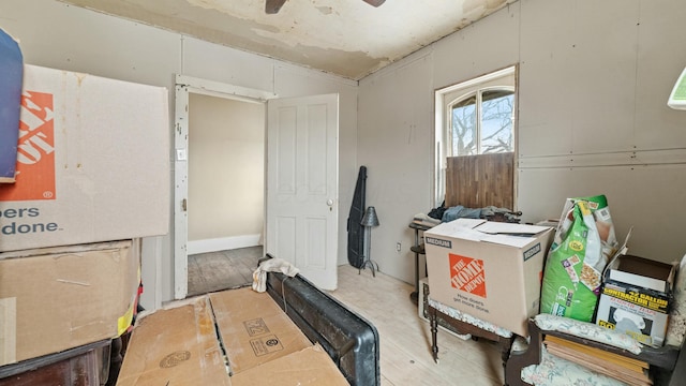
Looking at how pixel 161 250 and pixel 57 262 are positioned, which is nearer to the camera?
pixel 57 262

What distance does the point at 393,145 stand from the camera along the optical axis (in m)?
3.39

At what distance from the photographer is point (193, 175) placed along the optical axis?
4.30 metres

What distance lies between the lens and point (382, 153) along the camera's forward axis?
356cm

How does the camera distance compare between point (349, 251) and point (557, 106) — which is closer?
point (557, 106)

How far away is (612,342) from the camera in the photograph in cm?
109

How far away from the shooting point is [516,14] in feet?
7.24

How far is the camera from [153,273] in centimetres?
258

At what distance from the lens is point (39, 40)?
2.15 metres

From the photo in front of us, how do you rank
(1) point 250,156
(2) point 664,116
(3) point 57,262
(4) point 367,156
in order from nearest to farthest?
(3) point 57,262, (2) point 664,116, (4) point 367,156, (1) point 250,156

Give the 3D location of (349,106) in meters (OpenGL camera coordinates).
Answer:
(0.10, 1.25, -3.91)

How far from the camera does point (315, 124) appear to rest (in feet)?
9.98

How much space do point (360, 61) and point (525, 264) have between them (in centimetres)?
290

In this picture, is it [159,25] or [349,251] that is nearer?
[159,25]

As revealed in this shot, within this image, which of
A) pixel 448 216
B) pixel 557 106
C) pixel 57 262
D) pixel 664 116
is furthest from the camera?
pixel 448 216

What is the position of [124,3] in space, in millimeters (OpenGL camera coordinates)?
(-1817, 1576, -2246)

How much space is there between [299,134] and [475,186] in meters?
1.93

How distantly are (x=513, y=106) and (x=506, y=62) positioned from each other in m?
0.38

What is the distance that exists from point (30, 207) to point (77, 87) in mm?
290

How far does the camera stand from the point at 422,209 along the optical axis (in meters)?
3.03

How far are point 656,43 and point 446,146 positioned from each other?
1.55 meters

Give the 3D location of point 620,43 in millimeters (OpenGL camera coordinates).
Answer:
(1762, 951, -1715)

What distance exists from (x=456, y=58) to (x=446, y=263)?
211cm
